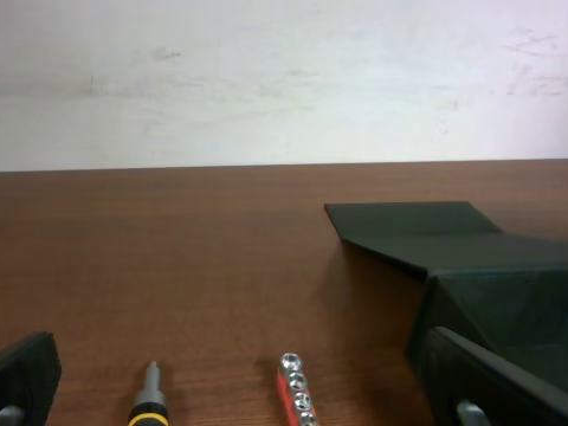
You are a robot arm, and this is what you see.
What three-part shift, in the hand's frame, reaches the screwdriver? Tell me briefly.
Looks like 6.1 centimeters left, 14.3 centimeters down and 9.1 centimeters forward.

